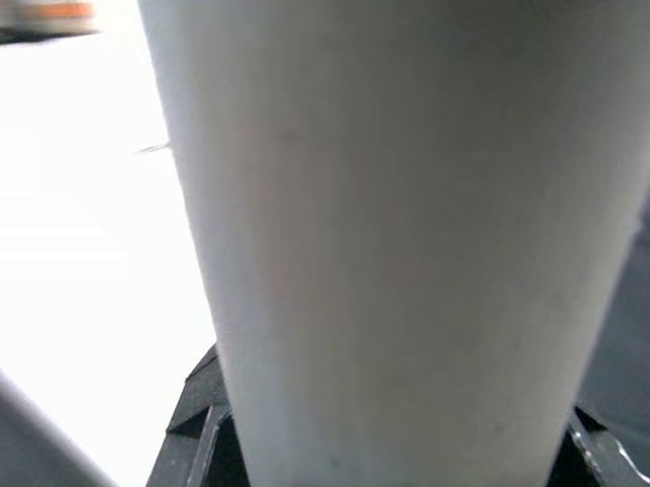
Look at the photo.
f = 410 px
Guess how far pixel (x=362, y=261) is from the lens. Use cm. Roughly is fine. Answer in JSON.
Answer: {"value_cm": 5}
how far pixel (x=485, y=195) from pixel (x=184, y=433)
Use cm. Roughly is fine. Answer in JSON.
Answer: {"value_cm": 5}
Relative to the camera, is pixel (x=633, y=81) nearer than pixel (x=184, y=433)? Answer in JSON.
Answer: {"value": true}
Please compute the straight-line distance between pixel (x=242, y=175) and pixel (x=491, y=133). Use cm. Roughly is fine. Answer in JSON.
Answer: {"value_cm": 3}
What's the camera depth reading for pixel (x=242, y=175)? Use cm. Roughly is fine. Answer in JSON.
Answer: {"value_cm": 5}
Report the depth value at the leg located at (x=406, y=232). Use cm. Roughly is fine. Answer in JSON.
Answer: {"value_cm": 4}
